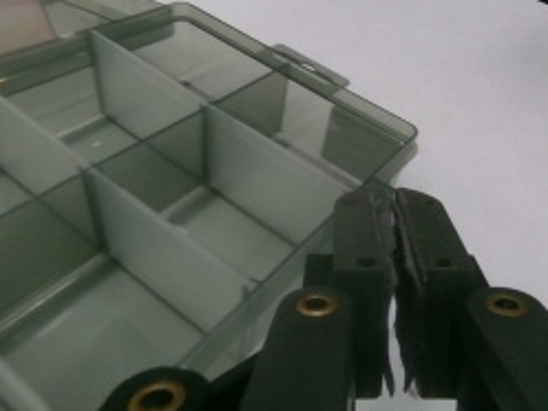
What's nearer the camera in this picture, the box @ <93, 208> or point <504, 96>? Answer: box @ <93, 208>
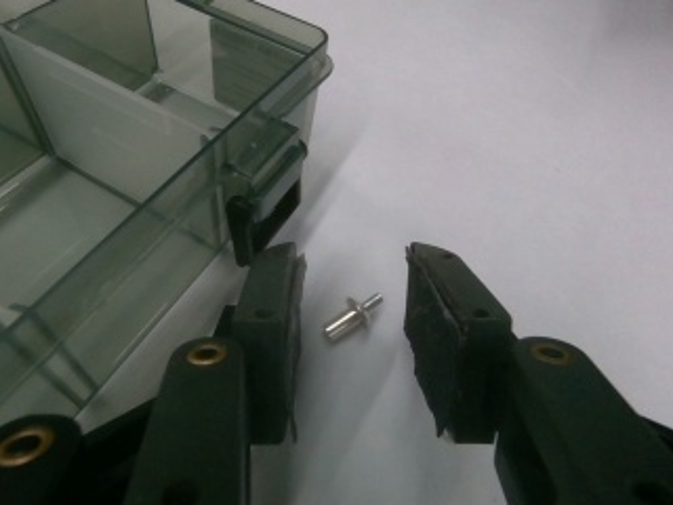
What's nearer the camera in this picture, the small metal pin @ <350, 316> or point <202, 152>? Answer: point <202, 152>
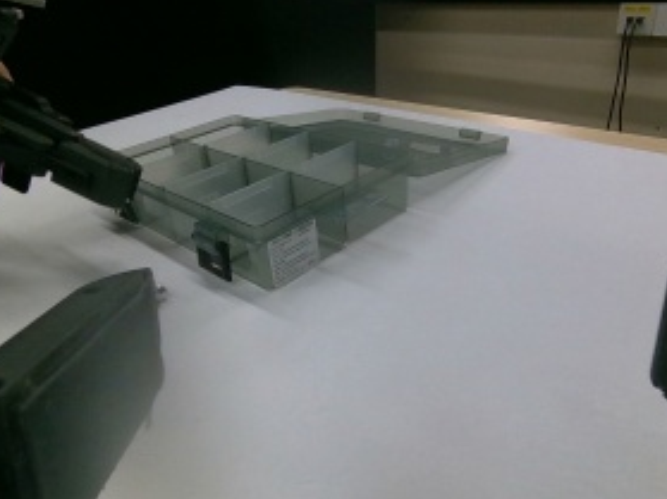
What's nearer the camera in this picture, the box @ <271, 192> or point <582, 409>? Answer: point <582, 409>
